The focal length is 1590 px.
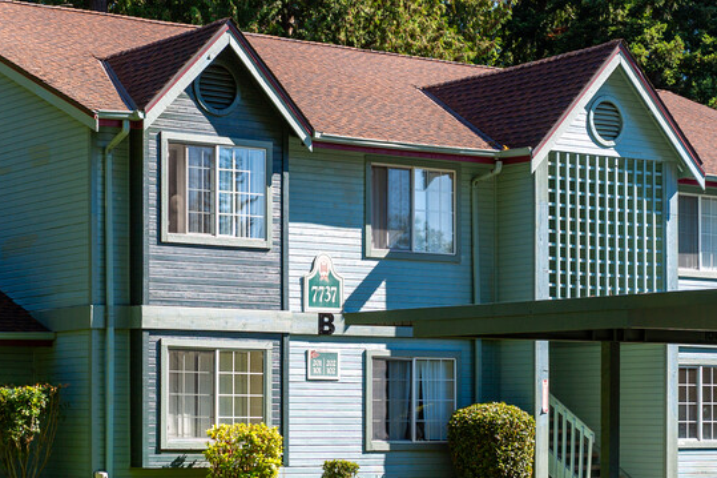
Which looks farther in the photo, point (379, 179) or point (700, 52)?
point (700, 52)

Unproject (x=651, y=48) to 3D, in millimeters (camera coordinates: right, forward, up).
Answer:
(8511, 46984, 5549)

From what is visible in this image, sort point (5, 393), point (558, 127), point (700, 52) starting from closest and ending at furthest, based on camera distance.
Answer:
point (5, 393)
point (558, 127)
point (700, 52)

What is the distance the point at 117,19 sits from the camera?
1141 inches

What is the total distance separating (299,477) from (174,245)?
4.06 meters

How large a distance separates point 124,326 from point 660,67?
2809cm

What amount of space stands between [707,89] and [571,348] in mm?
19718

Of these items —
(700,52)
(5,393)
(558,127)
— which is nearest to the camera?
(5,393)

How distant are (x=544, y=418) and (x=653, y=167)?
495 cm

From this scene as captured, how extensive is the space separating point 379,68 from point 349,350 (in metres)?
7.37

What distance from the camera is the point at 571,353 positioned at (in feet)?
96.6

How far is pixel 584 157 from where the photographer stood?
88.4 feet

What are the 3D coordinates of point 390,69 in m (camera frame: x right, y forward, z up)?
(0.61, 30.56, 3.24)

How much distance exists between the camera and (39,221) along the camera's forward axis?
78.8ft

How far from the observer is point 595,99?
27.1m

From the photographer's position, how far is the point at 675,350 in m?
27.9

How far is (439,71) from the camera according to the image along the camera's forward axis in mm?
31753

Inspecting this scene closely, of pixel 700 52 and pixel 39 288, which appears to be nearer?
pixel 39 288

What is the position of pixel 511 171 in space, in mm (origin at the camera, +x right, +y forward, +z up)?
(2523, 26526, 1123)

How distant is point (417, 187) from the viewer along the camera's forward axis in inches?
1020

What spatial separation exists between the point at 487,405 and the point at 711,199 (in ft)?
23.5

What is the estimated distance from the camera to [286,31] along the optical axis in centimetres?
4248

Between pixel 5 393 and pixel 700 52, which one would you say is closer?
pixel 5 393
